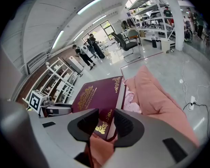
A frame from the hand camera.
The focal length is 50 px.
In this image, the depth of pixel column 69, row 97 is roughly 2.5 m.
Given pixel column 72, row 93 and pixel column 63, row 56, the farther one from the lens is pixel column 63, row 56.
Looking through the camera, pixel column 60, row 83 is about 2.0 m away.
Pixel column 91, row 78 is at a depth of 2.3 m.
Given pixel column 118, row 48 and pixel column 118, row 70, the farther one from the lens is pixel column 118, row 48.
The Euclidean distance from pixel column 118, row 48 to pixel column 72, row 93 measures 3.9 m.
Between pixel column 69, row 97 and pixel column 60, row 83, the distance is 0.9 m.
